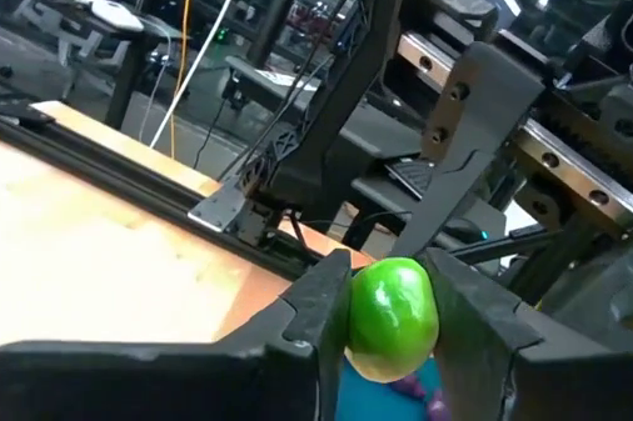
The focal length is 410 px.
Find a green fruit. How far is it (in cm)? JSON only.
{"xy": [393, 304], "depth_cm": 9.0}
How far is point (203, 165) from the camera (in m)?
2.241
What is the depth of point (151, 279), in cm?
42.9
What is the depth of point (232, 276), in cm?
50.0
